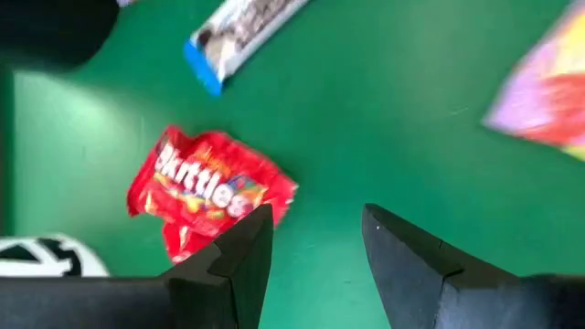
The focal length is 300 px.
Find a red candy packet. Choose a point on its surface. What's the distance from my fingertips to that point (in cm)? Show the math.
Where the fingertips would meet: pixel (322, 218), depth ~ 11.0 cm
Red candy packet: pixel (206, 179), depth ~ 14.6 cm
Forward = object depth - fingertip depth = 14.6 - 11.0 = 3.6 cm
Right of the fingertips ~ -5.4 cm
Down from the fingertips ~ -1.3 cm
Distance = sqrt(forward**2 + right**2 + down**2) = sqrt(3.6**2 + (-5.4)**2 + (-1.3)**2) = 6.6 cm
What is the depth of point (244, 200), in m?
0.144
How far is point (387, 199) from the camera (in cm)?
13.2
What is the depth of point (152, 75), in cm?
17.2
